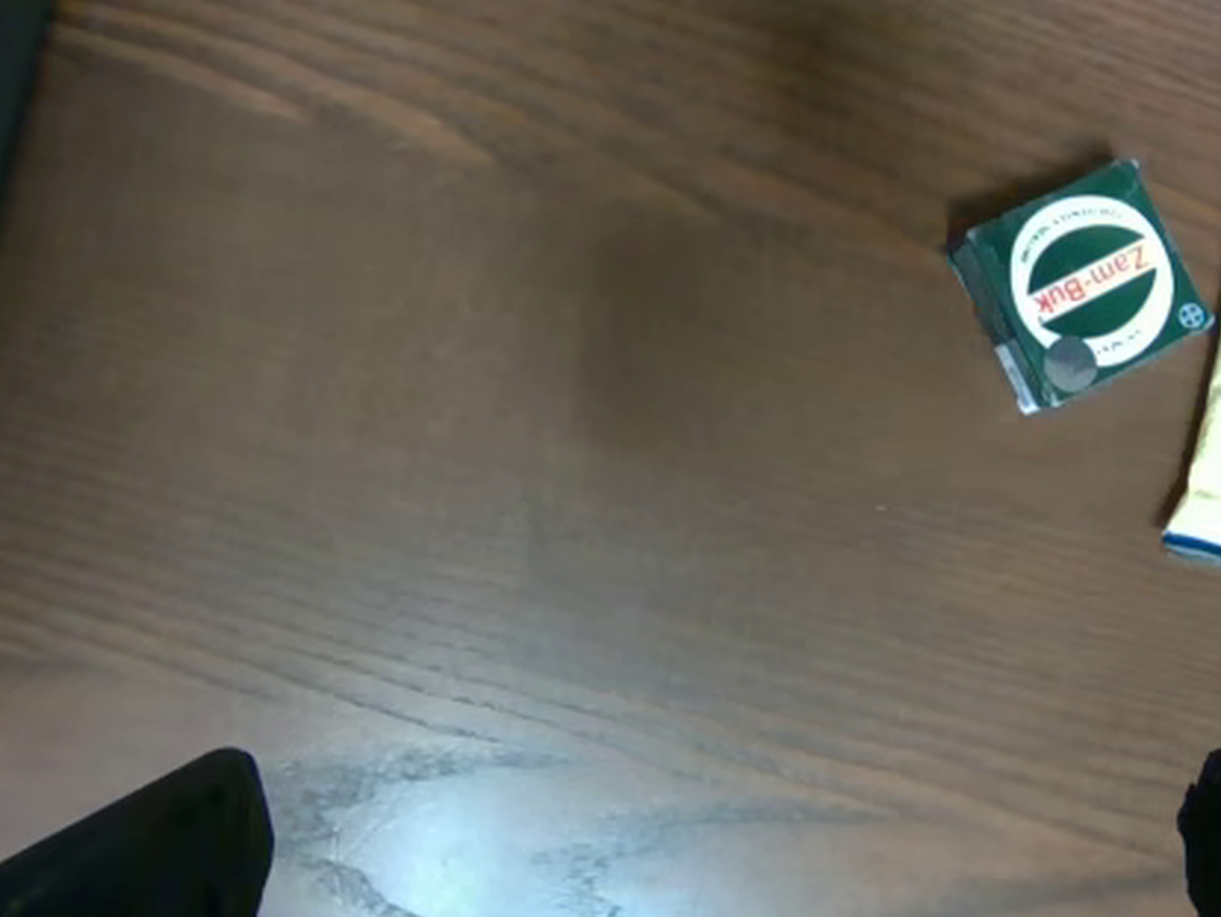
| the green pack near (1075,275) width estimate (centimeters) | 6.4 |
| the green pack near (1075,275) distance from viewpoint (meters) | 0.304 |
